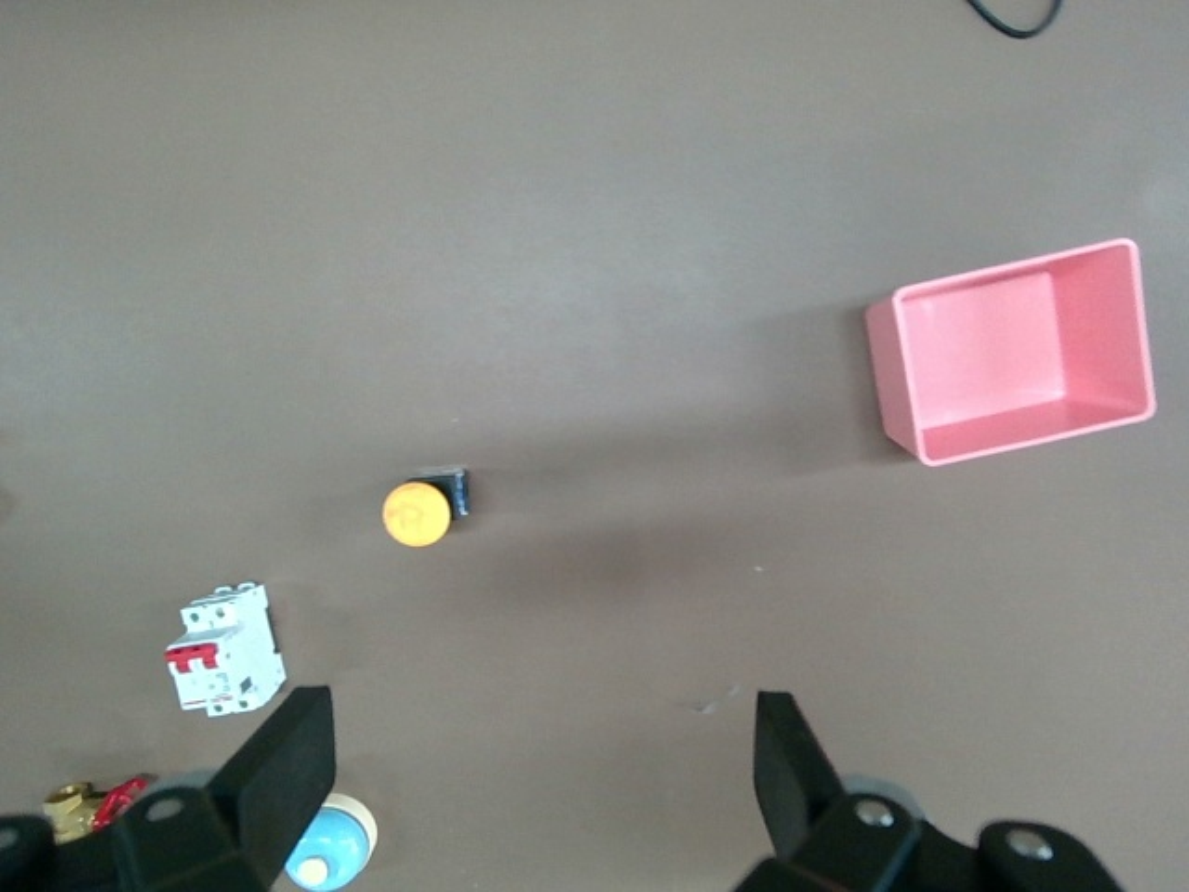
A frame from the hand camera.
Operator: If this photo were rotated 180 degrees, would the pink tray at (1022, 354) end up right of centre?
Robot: no
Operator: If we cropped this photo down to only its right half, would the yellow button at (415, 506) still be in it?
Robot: no
